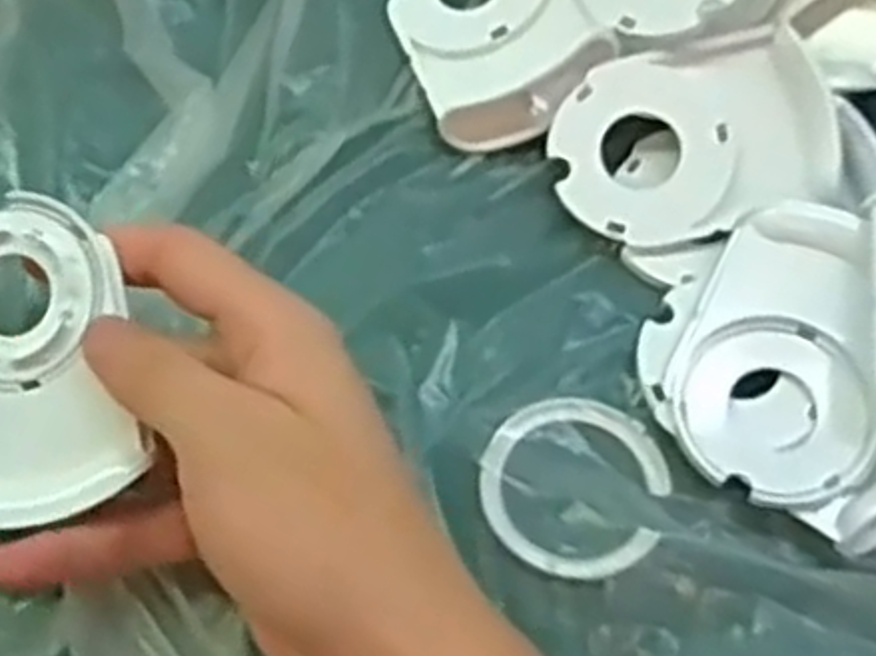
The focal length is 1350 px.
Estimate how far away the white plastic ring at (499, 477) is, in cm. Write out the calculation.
Edge pixels: (476, 487), (672, 487)
Physical size ≈ 5.3 cm
Size in pixels = 672 - 476 = 196 px
Depth = focal length × physical size / size in pixels = 1350 × 5.3 / 196 = 36.5 cm
